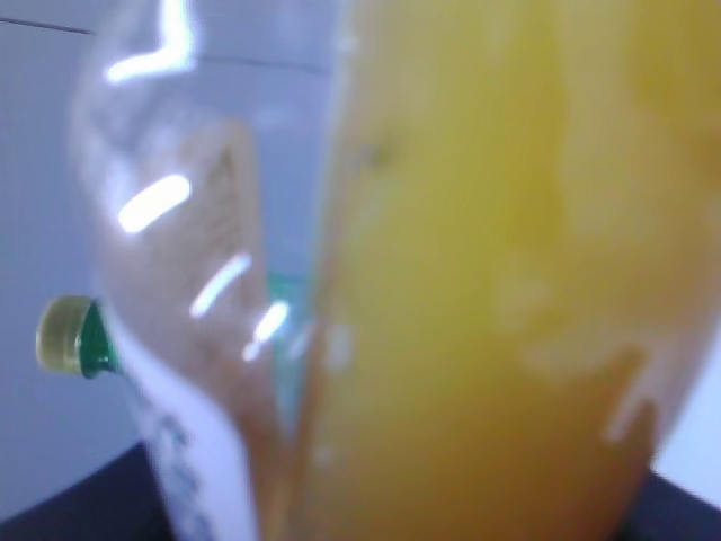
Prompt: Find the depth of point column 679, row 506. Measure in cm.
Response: 6.8

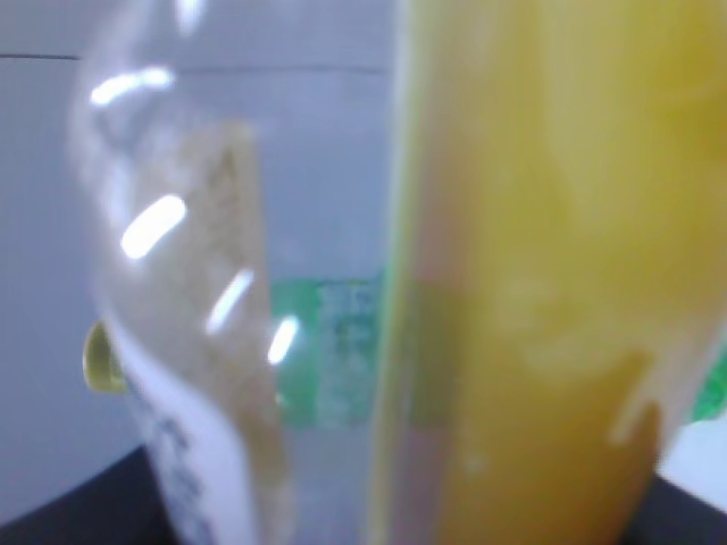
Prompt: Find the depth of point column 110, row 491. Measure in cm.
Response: 7.3

